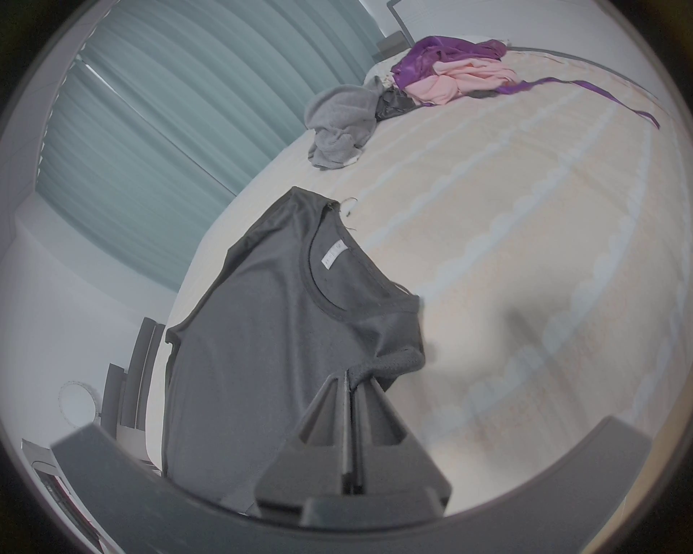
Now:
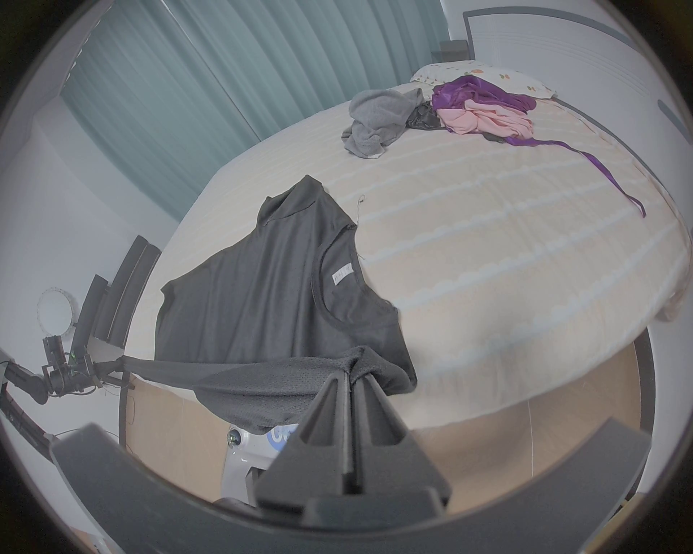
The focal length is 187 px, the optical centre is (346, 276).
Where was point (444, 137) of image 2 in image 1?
[427, 112]
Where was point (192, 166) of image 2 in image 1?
[179, 238]
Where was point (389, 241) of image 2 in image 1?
[423, 269]
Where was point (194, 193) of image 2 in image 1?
[189, 264]
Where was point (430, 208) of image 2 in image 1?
[464, 194]
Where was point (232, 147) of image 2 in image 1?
[212, 210]
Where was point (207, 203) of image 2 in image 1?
[194, 273]
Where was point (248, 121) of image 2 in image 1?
[219, 180]
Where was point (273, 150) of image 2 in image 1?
[246, 200]
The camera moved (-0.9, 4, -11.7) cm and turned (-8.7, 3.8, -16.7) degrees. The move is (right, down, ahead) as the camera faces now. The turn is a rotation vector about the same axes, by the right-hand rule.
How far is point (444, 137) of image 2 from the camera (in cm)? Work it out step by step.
In image 1: (427, 112)
Lens distortion: too large to triangulate
Estimated depth: about 34.6 cm
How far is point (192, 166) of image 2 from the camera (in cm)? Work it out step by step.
In image 1: (179, 238)
Lens distortion: too large to triangulate
Estimated depth: about 135.9 cm
